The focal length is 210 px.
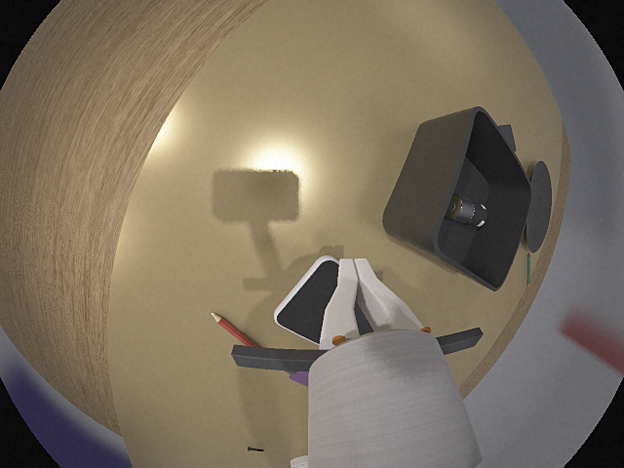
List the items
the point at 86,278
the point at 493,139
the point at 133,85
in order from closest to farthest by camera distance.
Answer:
the point at 493,139, the point at 133,85, the point at 86,278

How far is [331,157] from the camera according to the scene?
6.28 inches

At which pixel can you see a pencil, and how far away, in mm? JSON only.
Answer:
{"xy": [238, 333], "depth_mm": 172}

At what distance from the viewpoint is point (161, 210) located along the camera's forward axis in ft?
0.463

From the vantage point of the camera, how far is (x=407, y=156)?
17.2cm

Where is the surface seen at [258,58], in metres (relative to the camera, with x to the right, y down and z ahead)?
(-0.043, -0.143, 0.128)

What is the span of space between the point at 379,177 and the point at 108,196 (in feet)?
4.674

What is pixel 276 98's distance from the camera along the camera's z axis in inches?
5.53

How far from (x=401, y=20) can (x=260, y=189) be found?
245 millimetres

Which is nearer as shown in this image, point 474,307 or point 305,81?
point 305,81

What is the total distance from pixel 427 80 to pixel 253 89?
173mm

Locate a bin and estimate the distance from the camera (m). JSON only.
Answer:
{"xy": [477, 181], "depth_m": 0.193}

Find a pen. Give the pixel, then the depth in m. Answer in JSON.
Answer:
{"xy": [528, 269], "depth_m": 0.274}

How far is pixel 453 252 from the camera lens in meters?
0.205

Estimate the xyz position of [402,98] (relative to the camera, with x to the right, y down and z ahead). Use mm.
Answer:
(84, -125, 158)

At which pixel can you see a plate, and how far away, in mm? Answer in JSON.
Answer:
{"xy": [539, 207], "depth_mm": 246}

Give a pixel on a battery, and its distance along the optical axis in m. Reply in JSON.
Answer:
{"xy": [466, 211], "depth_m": 0.165}

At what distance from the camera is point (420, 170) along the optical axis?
147 millimetres

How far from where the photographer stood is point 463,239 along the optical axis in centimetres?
20.5

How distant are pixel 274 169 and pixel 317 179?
0.111 ft

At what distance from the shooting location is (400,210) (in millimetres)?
156

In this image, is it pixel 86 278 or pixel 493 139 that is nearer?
pixel 493 139
